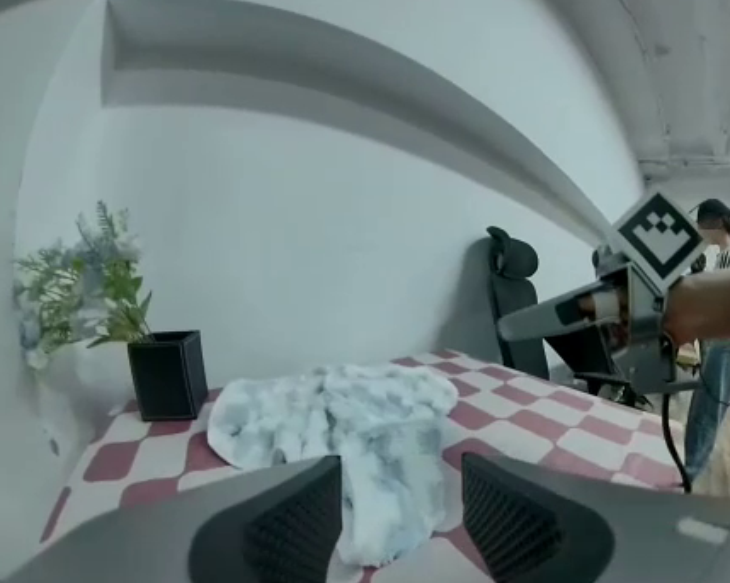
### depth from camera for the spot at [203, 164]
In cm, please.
approximately 47cm

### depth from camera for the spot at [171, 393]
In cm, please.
approximately 32cm

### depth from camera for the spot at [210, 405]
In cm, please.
approximately 38cm

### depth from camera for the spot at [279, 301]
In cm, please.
approximately 56cm

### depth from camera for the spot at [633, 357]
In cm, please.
approximately 14cm

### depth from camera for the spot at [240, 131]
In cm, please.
approximately 50cm

